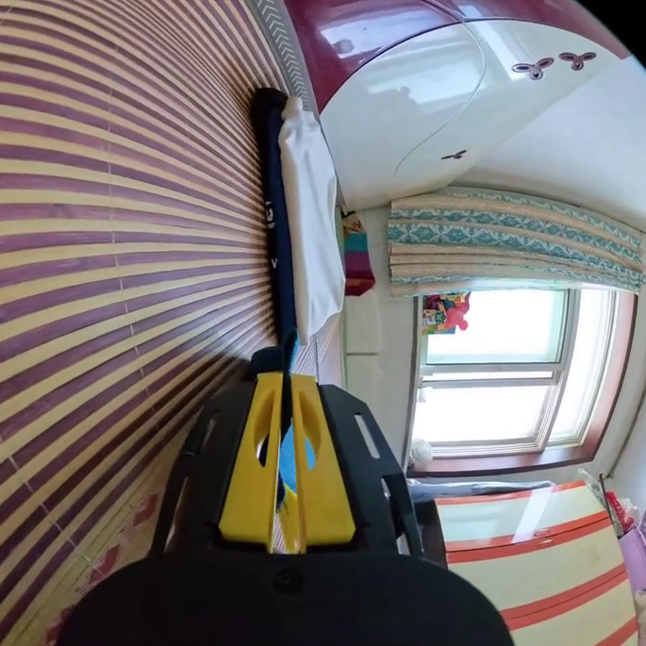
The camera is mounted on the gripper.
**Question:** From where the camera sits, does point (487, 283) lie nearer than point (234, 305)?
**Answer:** no

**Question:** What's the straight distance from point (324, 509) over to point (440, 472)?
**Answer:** 2453 mm

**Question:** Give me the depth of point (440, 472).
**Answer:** 1933 mm

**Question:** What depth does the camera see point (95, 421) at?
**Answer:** 77 mm

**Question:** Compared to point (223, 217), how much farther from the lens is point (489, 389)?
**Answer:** 1832 mm

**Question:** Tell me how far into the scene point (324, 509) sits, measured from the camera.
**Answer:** 60 mm

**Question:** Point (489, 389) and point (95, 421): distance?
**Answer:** 2560 mm

